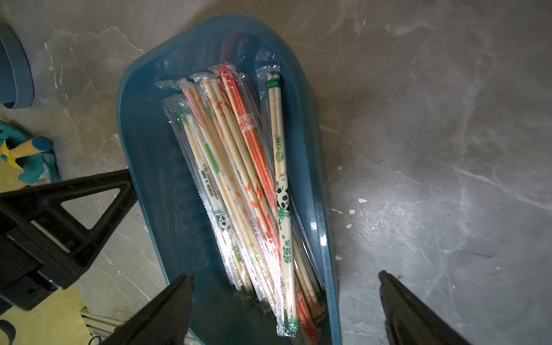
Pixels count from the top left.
Report the horizontal and vertical correction that brings the gripper in line with the sleeved pairs @ (238,149). (in centimeters) Round it. Answer in JSON. Count right and up as positive. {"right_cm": -4, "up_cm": 3}
would 4 cm of forward travel leave the gripper short of the sleeved pairs @ (238,149)
Answer in JSON. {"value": true}
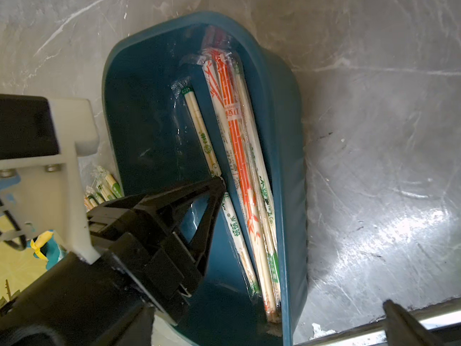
Report the horizontal and vertical correction that brings the gripper in line with the storage box @ (142,119). (in centimeters) Round it. Answer in JSON. Positive means right and up. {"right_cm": -10, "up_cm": 4}
would 19 cm of forward travel leave the gripper short of the storage box @ (142,119)
Answer in JSON. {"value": false}
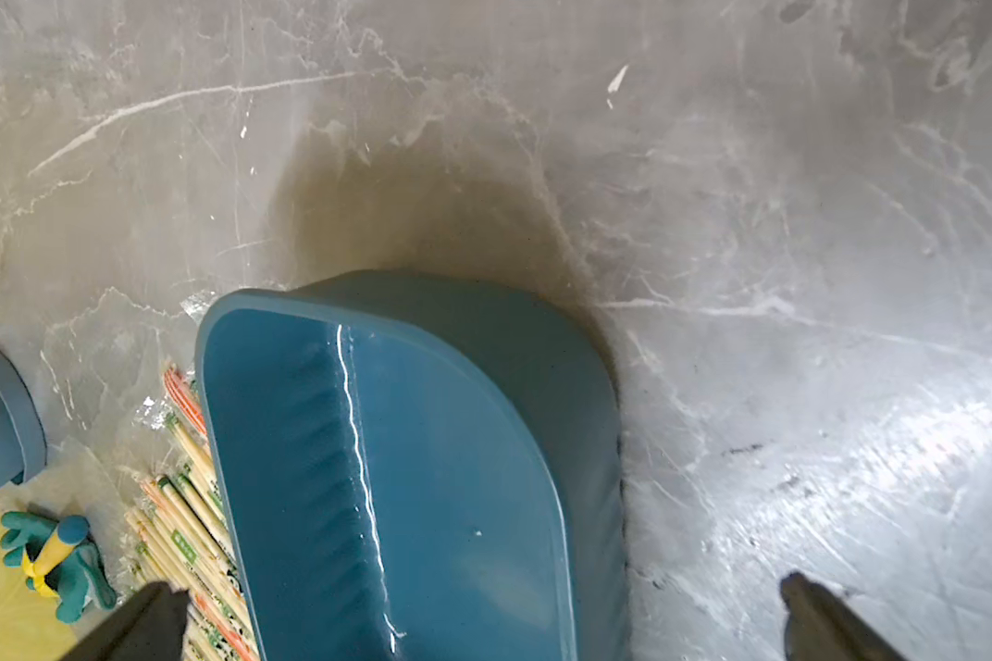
would 20 cm of forward travel leave the gripper short of the box @ (427,518)
Answer in JSON. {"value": false}
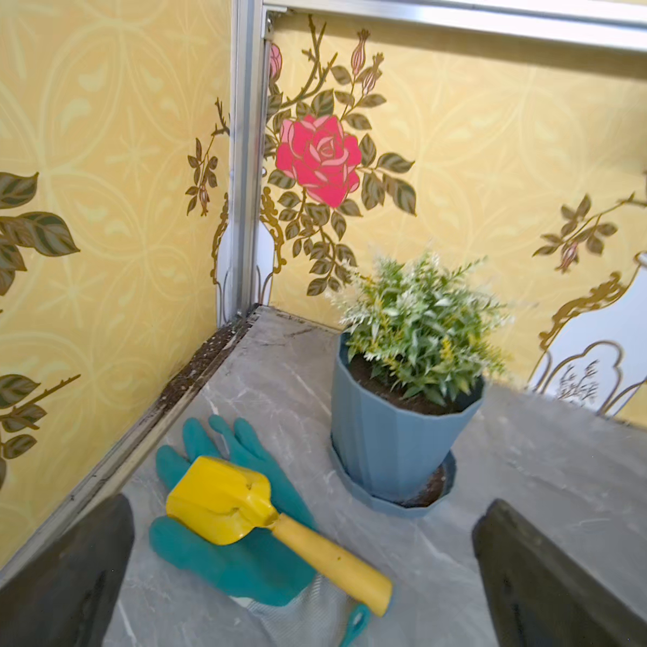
would 6 cm of forward travel leave the gripper short of the teal glove @ (224,560)
Answer in JSON. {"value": true}
